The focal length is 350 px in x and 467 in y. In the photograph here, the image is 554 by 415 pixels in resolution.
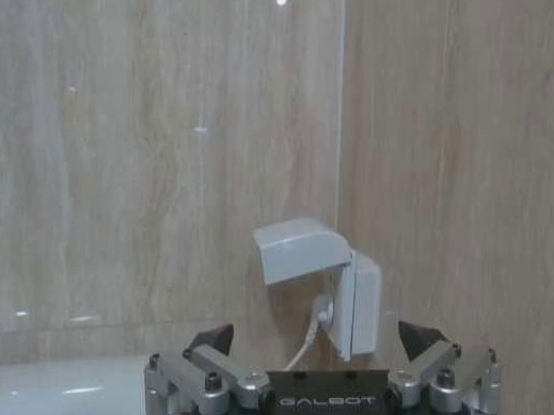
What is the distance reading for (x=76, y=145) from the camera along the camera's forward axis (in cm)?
49.3

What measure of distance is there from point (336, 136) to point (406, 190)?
21.2cm

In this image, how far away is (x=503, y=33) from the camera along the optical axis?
0.258 meters

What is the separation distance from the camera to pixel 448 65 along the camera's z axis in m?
0.319

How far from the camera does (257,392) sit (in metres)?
0.125

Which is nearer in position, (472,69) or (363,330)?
(472,69)

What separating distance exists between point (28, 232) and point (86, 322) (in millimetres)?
116

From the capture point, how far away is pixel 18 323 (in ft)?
1.563

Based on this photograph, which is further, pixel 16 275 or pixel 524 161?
pixel 16 275

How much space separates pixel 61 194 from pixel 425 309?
47.5cm

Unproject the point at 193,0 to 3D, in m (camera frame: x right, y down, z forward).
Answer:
(-0.121, -0.228, 0.530)

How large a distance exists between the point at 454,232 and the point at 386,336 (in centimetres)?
15.0

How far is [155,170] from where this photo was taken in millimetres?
514

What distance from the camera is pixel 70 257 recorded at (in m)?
0.490

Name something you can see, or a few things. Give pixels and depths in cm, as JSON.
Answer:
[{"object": "socket", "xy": [364, 304], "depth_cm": 43.0}]

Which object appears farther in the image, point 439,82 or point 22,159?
point 22,159

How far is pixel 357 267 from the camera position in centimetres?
42.9

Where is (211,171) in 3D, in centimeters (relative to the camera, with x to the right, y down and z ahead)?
(-9.6, -4.0, 53.1)
